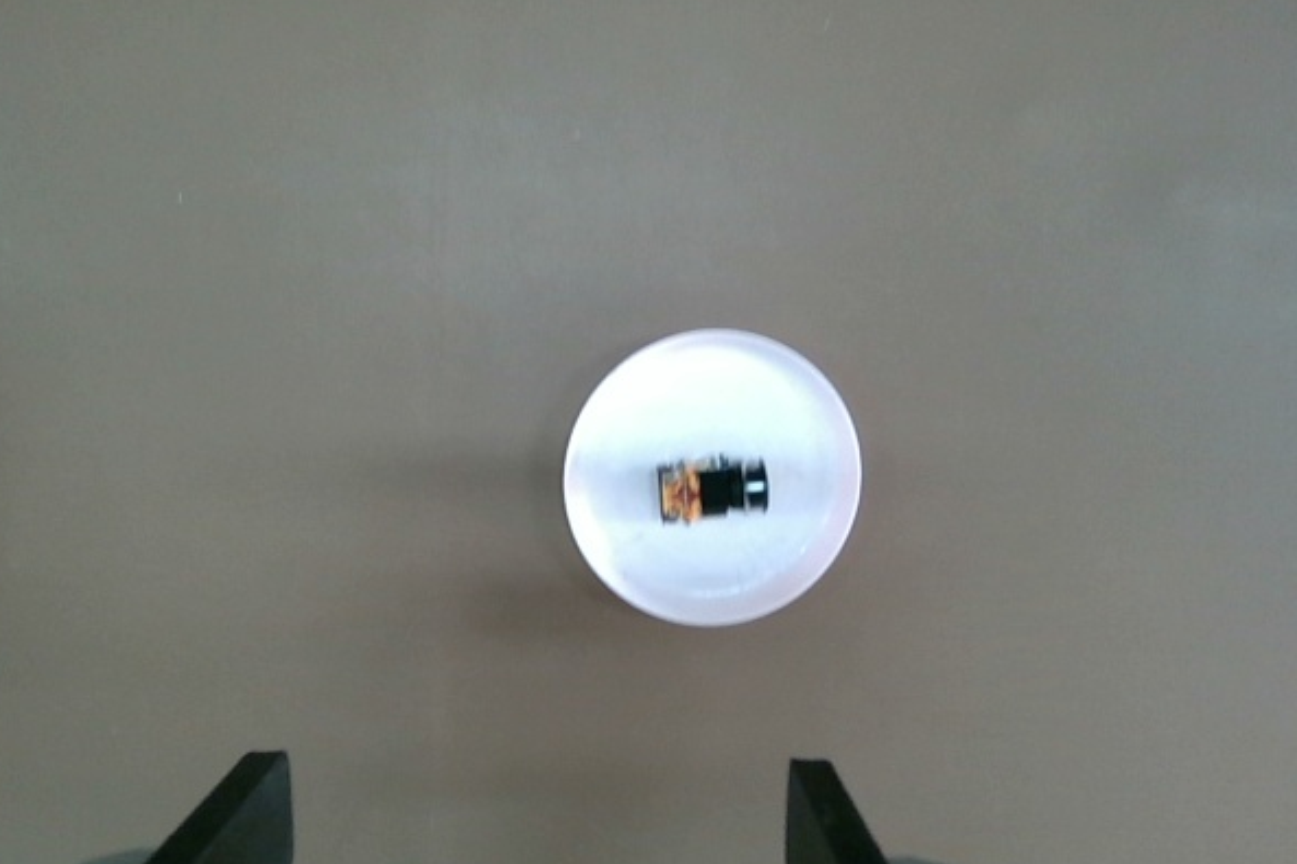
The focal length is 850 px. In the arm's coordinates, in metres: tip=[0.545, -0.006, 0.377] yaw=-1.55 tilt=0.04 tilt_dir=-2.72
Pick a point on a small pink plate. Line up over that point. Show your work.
Small pink plate: pixel (707, 578)
Spot straight below the gripper: (569, 476)
Offset right in the image: about 0.089 m
Offset up in the image: about -0.070 m
Image right, in the arm's axes = (cos(yaw), sin(yaw)) = (cos(-1.55), sin(-1.55)) = (0.021, -1.000)
Image up, in the arm's axes = (-sin(yaw), cos(yaw)) = (1.000, 0.021)
Move = offset right * image right + offset up * image up = 0.089 * (0.021, -1.000) + (-0.070) * (1.000, 0.021) = (-0.068, -0.090) m
Goal = tip + move = (0.545, -0.006) + (-0.068, -0.090) = (0.477, -0.096) m
Length of the move = sqrt((-0.068)^2 + (-0.090)^2) = 0.113 m
Lined up to begin with (within 0.02 m)? 0.113 >= 0.02, so no
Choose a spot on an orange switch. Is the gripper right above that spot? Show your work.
Orange switch: pixel (711, 488)
Spot straight below the gripper: (569, 476)
Offset right in the image: about 0.087 m
Offset up in the image: about -0.006 m
Image right, in the arm's axes = (cos(yaw), sin(yaw)) = (cos(-1.55), sin(-1.55)) = (0.021, -1.000)
Image up, in the arm's axes = (-sin(yaw), cos(yaw)) = (1.000, 0.021)
Move = offset right * image right + offset up * image up = 0.087 * (0.021, -1.000) + (-0.006) * (1.000, 0.021) = (-0.004, -0.087) m
Goal = tip + move = (0.545, -0.006) + (-0.004, -0.087) = (0.541, -0.093) m
Length of the move = sqrt((-0.004)^2 + (-0.087)^2) = 0.087 m
Lined up (within 0.02 m)? 0.087 >= 0.02, so no
